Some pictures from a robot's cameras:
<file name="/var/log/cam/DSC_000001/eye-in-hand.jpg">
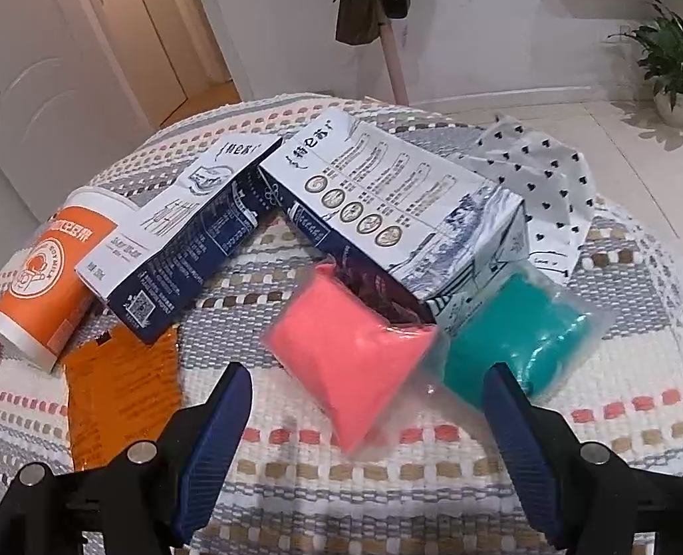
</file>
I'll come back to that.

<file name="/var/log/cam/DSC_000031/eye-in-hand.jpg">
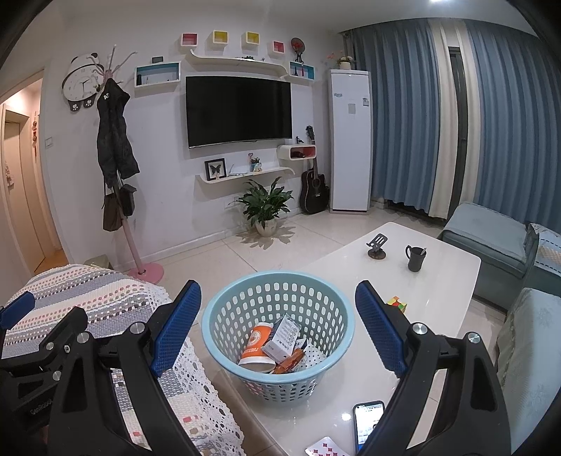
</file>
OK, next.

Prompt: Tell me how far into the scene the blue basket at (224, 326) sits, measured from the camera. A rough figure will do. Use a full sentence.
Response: Judging by eye, the blue basket at (224, 326) is 40 cm from the camera.

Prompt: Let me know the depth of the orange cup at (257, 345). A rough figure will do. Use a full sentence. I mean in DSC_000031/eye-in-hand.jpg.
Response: From where the picture was taken, the orange cup at (257, 345) is about 41 cm away.

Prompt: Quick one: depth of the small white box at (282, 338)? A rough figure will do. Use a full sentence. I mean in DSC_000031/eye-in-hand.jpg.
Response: The small white box at (282, 338) is at a depth of 40 cm.

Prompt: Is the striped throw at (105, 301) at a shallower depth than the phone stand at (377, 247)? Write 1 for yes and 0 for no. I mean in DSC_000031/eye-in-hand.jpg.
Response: 1

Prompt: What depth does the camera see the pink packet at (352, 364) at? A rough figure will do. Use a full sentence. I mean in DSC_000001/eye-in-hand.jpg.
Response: The pink packet at (352, 364) has a depth from the camera of 14 cm.

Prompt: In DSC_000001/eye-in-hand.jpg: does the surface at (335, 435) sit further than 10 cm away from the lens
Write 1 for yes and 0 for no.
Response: 1

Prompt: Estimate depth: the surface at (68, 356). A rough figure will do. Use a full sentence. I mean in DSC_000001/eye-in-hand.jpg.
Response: Measured from the camera, the surface at (68, 356) is 20 cm away.

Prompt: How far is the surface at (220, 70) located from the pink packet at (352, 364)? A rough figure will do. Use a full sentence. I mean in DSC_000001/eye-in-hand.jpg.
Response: The Euclidean distance from the surface at (220, 70) to the pink packet at (352, 364) measures 329 cm.

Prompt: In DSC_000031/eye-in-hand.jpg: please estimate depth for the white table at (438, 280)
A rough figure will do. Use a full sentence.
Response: The white table at (438, 280) sits 73 cm from the camera.

